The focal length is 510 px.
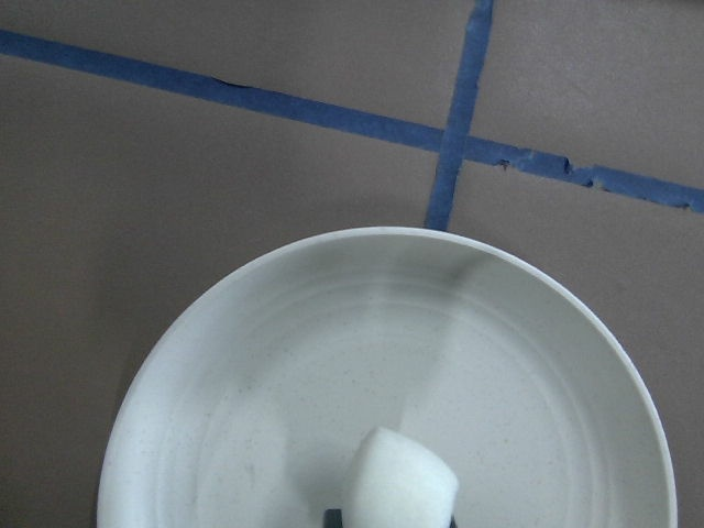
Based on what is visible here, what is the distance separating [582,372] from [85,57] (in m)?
0.234

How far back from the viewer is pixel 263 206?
20.8 centimetres

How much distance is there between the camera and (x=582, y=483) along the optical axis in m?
0.195

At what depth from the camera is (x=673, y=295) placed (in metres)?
0.207

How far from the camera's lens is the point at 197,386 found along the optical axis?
7.52 inches

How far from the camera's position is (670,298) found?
0.677 feet

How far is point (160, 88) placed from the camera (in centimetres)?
21.0

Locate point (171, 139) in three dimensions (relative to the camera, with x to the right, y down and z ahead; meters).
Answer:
(-0.074, -0.052, 0.209)

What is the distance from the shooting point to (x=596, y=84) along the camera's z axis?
211 millimetres

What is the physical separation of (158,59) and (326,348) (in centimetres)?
13.7

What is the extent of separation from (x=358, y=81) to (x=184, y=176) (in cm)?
8.1

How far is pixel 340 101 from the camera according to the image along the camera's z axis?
8.28 inches

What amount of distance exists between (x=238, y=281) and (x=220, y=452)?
0.225 ft

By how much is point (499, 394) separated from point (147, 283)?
146mm

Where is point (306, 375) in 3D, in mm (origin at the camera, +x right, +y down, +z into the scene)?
(-18, 42, 200)

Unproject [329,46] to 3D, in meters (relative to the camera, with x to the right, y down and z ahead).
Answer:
(-0.010, -0.091, 0.212)

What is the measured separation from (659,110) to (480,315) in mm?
114

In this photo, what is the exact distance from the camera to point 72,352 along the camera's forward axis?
0.670 feet
